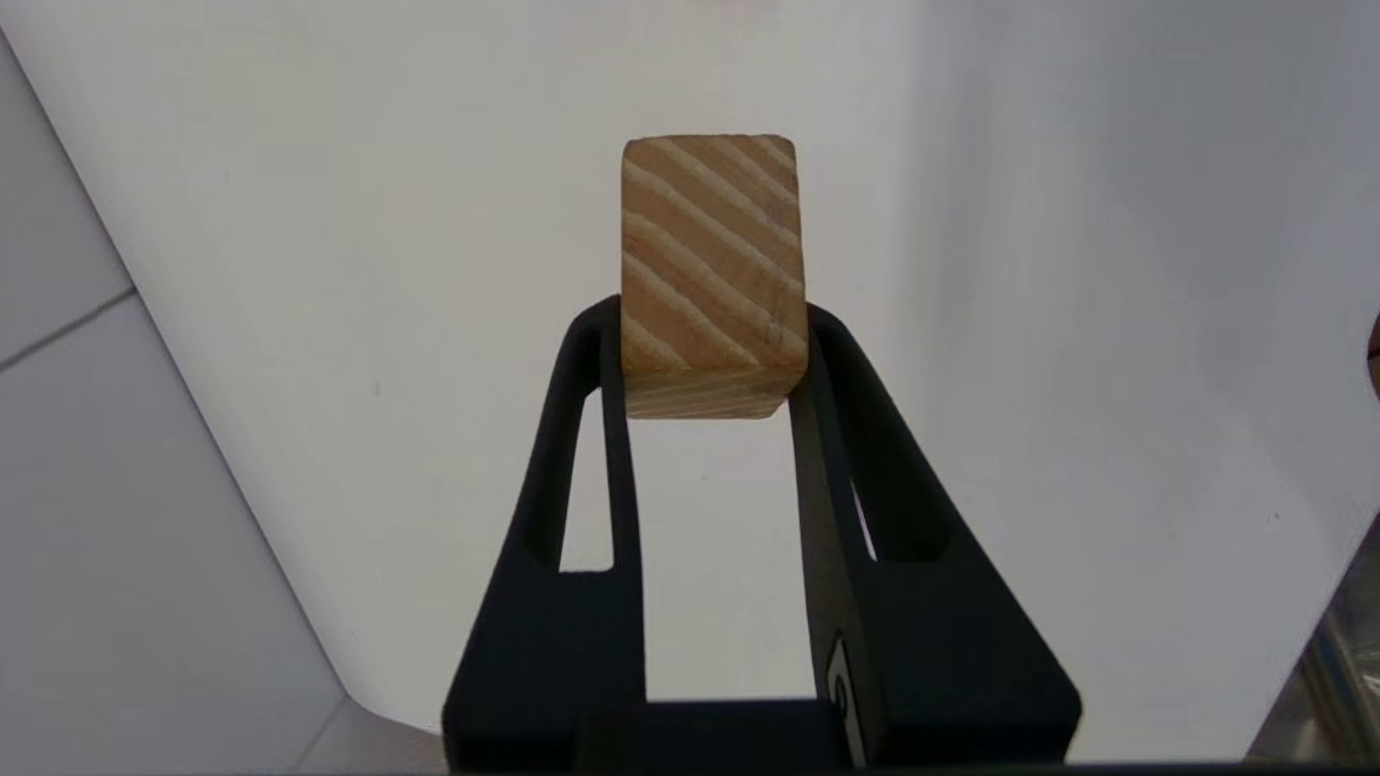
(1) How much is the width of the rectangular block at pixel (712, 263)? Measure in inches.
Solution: 1
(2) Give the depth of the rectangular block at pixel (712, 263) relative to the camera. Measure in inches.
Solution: 4
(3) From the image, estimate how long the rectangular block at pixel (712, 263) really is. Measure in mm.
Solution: 43
